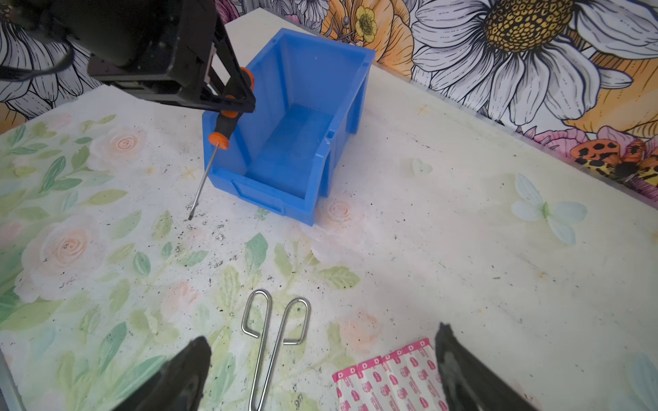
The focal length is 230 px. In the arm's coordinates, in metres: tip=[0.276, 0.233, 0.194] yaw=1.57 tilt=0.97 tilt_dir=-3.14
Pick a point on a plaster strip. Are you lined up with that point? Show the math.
Plaster strip: pixel (388, 377)
Where the gripper would land if lowered vertically: (321, 348)
Error right in the picture ≈ 0.072 m
Error up in the picture ≈ -0.026 m
Picture right, in the arm's axes = (cos(yaw), sin(yaw)) = (cos(1.57), sin(1.57)) = (0.001, 1.000)
Picture up, in the arm's axes = (-sin(yaw), cos(yaw)) = (-1.000, 0.001)
Move = error right × picture right + error up × picture up = 0.072 × (0.001, 1.000) + (-0.026) × (-1.000, 0.001) = (0.026, 0.072) m
Target = tip + move = (0.276, 0.233) + (0.026, 0.072) = (0.302, 0.305) m
Distance to move = √(0.026² + 0.072²) = 0.077 m
Lined up (within 0.02 m)? 0.077 ≥ 0.02, so no
